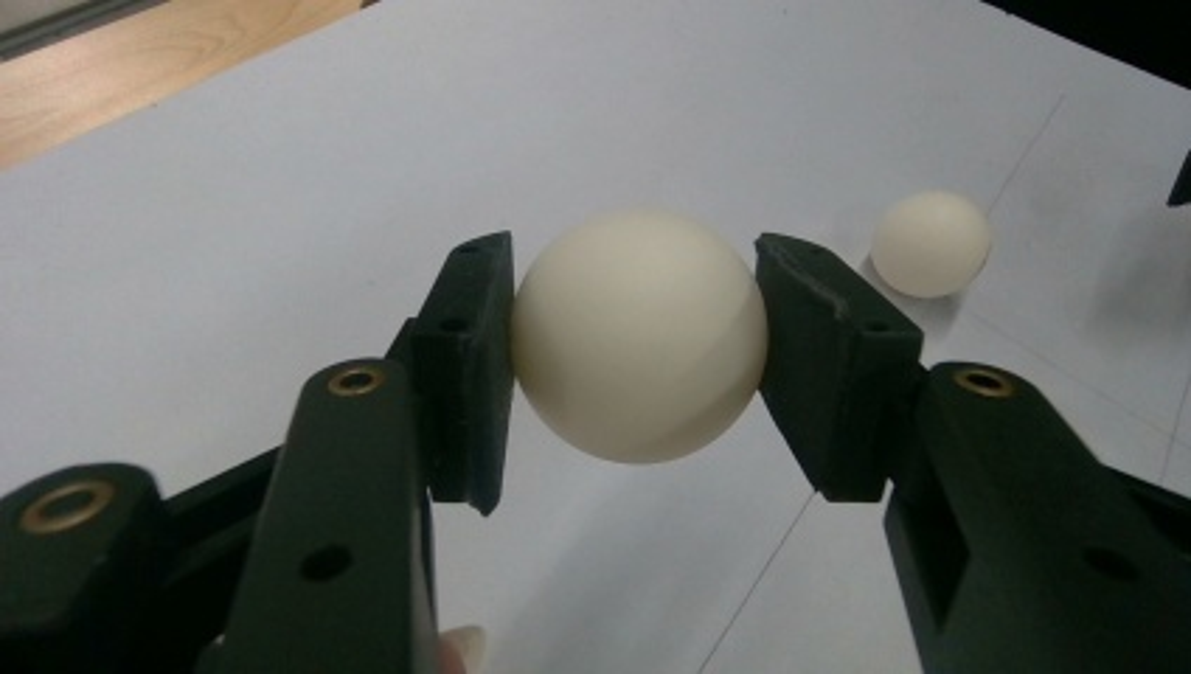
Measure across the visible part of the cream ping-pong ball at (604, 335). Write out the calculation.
Real size ≈ 4.2 cm
Edge pixels: (515, 335), (765, 335)
Apparent size = 765 − 515 = 250 px
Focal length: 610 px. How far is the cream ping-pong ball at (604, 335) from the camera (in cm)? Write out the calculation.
Depth = focal length × real size ÷ apparent size = 610 × 4.2 ÷ 250 = 10.2 cm
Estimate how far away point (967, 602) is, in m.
0.06
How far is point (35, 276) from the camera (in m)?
0.20
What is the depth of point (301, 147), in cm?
25.3
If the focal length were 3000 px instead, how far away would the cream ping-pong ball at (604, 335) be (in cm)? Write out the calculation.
Depth = focal length × real size ÷ apparent size = 3000 × 4.2 ÷ 250 = 50.4 cm
